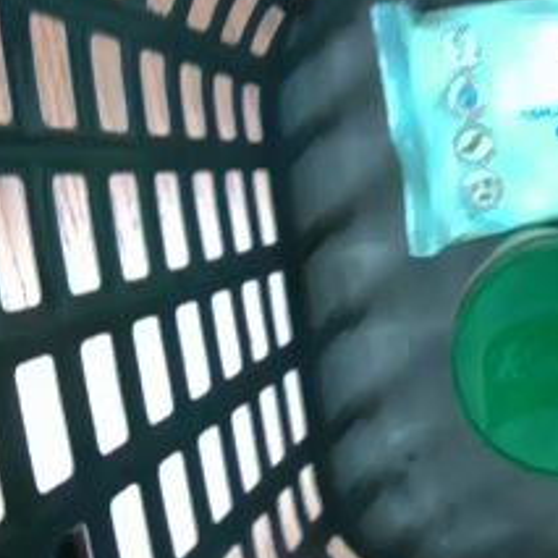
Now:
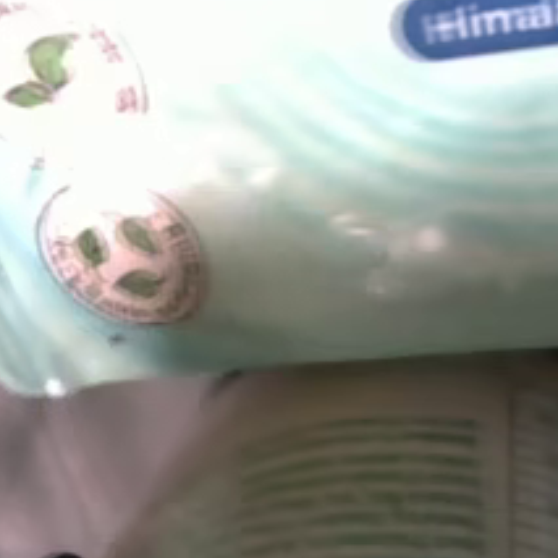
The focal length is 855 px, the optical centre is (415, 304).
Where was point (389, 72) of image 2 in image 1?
[554, 142]
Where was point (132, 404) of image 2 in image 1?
[440, 272]
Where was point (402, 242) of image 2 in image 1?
[553, 181]
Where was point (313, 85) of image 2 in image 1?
[537, 143]
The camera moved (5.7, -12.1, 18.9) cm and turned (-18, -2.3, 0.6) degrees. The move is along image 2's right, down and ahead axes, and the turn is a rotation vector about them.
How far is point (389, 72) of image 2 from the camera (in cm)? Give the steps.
Match in image 1: (554, 142)
Lens distortion: small
With the camera's turn undone = (554, 142) rotated by (18, 2.3, -0.6) degrees = (605, -169)
Disparity in y = -169 − 72 = -241 px
Pixels from centre = -169 − 304 = -473 px
Depth = (focal length × move down − pixels from centre × move ahead) / disparity = (855 × (-12.1) − (-473) × 18.9) / (-241) = (-10345.5 − (-8939.7)) / (-241) = -1405.8 / (-241) = 5.8 cm
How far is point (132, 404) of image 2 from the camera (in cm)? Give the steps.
Match in image 1: (440, 272)
Lens distortion: small
With the camera's turn undone = (440, 272) rotated by (18, 2.3, -0.6) degrees = (476, -10)
Disparity in y = -10 − 404 = -414 px
Pixels from centre = -10 − 304 = -314 px
Depth = (focal length × move down − pixels from centre × move ahead) / disparity = (855 × (-12.1) − (-314) × 18.9) / (-414) = (-10345.5 − (-5934.6)) / (-414) = -4410.9 / (-414) = 10.7 cm
